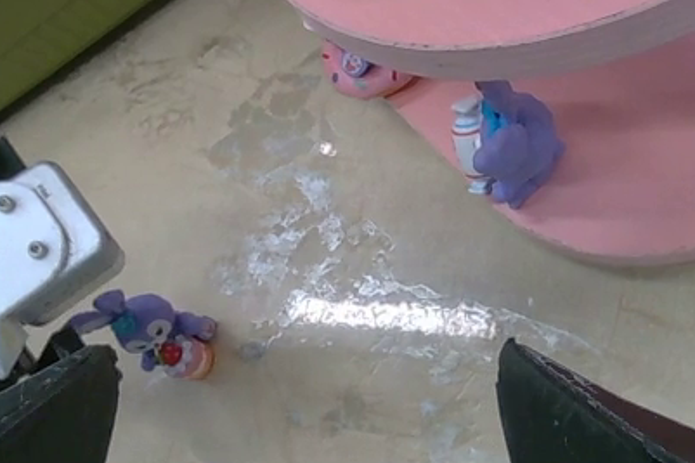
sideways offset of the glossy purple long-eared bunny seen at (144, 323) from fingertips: Left: 8.9 centimetres
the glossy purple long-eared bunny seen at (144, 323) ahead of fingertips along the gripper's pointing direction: 13.7 centimetres
